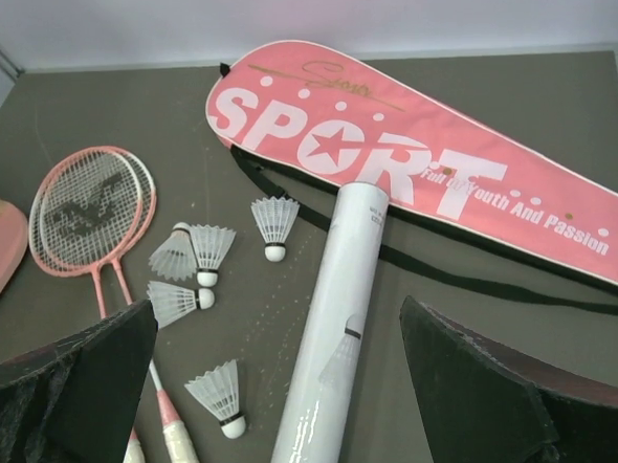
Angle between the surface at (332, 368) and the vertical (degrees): 69°
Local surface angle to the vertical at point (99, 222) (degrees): 88°
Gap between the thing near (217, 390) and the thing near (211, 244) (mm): 108 mm
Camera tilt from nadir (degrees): 30°
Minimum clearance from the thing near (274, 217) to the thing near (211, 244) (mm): 30 mm
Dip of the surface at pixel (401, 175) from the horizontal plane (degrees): 2°
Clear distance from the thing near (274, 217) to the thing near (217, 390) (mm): 134 mm
